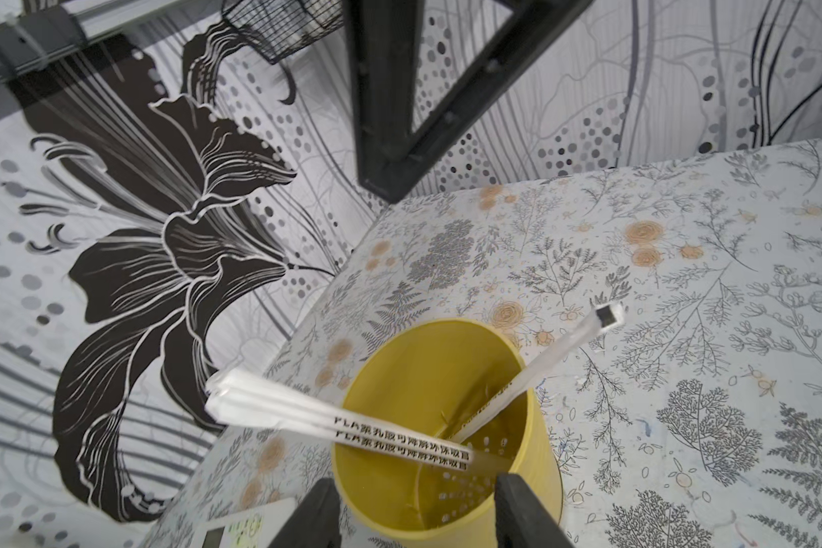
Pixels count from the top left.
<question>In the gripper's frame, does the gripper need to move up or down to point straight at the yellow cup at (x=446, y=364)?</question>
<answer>down</answer>
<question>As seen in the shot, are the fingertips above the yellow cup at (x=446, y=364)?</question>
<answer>no</answer>
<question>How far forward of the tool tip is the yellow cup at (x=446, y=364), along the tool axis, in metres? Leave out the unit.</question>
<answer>0.135</answer>
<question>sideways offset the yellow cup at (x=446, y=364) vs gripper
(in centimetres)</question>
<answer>right: 2.3</answer>
